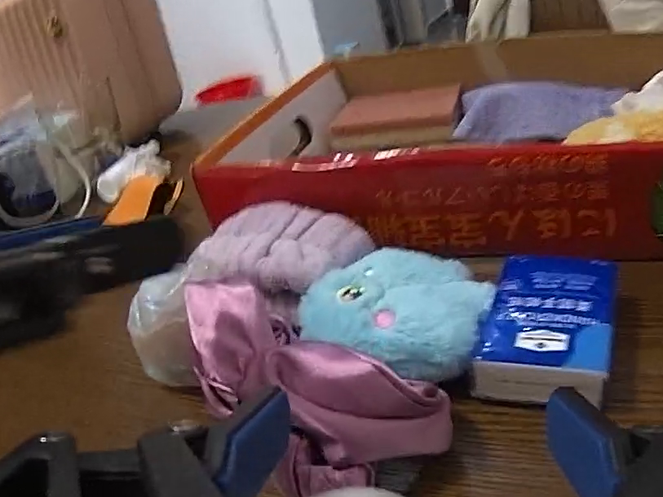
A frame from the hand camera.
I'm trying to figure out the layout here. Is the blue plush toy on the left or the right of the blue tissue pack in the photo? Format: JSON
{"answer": "left"}
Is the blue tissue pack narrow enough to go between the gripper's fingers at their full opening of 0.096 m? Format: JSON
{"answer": true}
